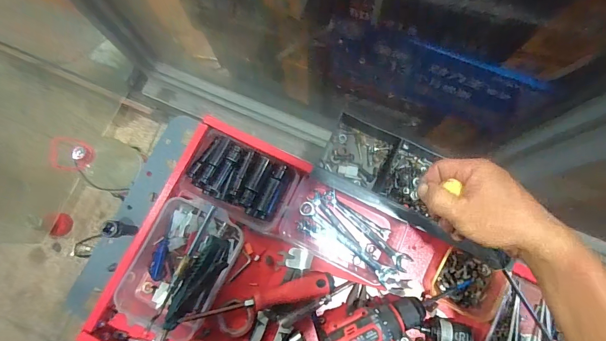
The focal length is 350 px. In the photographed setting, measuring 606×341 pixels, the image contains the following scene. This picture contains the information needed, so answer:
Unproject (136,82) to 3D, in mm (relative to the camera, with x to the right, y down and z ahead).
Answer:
(-587, -309, 1242)

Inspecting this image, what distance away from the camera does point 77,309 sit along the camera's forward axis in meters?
0.54

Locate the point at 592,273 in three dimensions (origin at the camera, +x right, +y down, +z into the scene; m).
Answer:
(0.217, 0.077, 0.266)

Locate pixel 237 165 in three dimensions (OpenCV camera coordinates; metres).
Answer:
(-0.099, -0.008, 0.536)

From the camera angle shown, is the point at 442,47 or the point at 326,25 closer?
the point at 442,47

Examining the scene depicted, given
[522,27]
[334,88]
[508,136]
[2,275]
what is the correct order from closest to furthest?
[522,27], [508,136], [334,88], [2,275]

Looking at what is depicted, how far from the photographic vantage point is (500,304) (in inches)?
19.37

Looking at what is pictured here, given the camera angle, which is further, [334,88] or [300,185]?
[334,88]

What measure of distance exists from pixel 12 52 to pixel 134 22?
2.660ft

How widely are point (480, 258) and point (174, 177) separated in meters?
0.46

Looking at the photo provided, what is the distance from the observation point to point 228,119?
3.618 feet

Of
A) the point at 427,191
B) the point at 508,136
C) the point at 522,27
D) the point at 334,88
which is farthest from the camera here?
the point at 334,88

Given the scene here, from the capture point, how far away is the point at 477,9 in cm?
46.5

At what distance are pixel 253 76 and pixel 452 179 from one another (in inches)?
31.07

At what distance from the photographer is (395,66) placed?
25.55 inches

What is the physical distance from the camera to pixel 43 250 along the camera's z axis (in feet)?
3.84

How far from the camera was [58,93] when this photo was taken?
140.6 centimetres

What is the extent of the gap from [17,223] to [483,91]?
1.36 meters

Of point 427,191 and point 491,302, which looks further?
point 491,302

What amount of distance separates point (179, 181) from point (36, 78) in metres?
1.28

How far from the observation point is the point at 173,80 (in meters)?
1.11

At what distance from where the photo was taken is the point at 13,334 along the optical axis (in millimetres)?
1213

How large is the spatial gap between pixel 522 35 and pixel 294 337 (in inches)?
20.60
